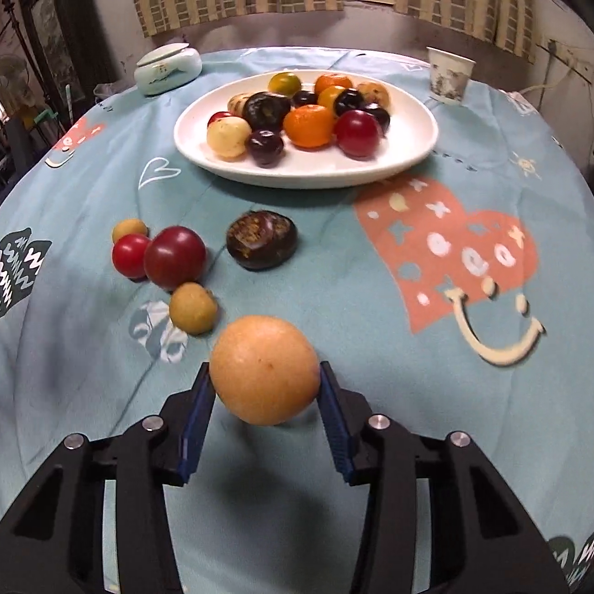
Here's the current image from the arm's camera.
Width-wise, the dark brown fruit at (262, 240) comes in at 1.7 inches.
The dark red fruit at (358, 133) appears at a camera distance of 7.2 inches.
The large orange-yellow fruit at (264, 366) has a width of 1.6 inches.
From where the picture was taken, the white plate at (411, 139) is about 7.9 inches away.
